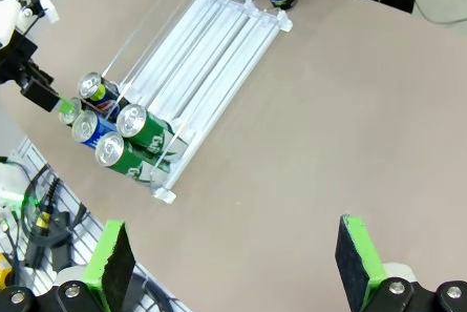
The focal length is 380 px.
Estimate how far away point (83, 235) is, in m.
0.82
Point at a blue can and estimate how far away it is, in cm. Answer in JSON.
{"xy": [89, 127], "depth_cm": 55.1}
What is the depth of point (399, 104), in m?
0.54
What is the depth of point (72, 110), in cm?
60.3
